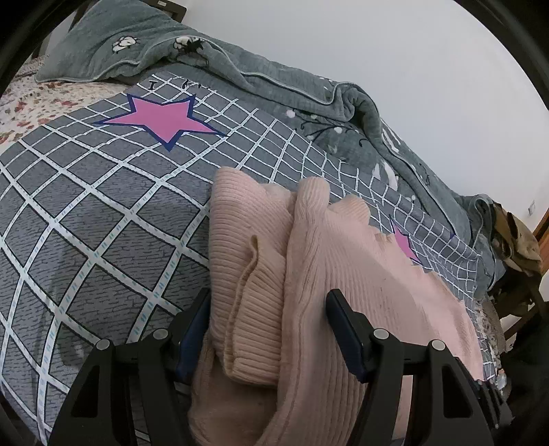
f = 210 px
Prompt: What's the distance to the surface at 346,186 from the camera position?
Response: 38.5 cm, roughly.

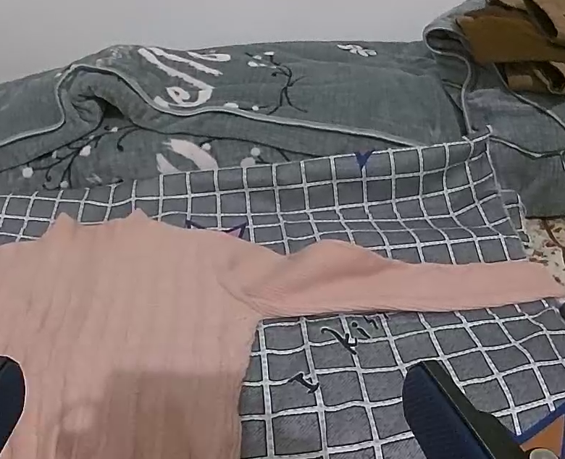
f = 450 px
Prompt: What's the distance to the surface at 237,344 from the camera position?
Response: 40.7 cm, roughly.

